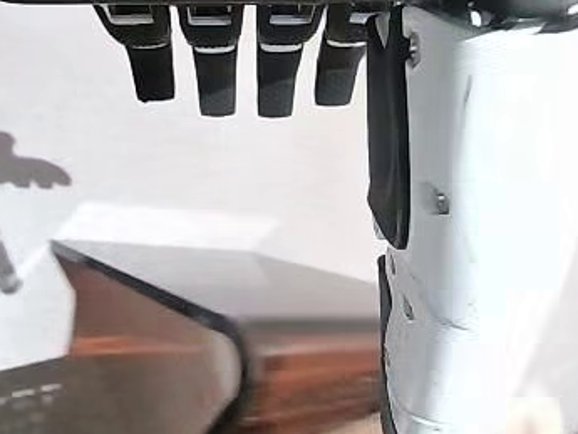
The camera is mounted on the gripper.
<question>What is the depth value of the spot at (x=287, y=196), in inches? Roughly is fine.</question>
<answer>31 inches</answer>
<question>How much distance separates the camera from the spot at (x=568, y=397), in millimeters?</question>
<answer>1357 millimeters</answer>
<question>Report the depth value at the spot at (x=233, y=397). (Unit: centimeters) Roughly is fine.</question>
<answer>26 centimeters</answer>
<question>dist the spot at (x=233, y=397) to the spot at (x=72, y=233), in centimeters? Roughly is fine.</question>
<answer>38 centimeters</answer>
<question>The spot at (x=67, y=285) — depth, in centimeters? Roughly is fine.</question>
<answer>57 centimeters</answer>
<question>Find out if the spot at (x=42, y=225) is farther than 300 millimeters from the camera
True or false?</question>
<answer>true</answer>
